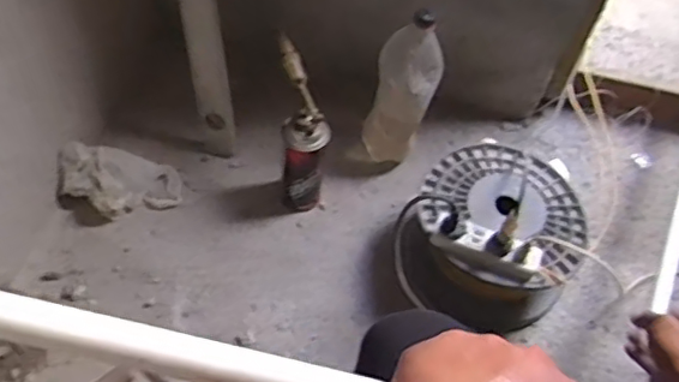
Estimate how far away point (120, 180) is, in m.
1.009
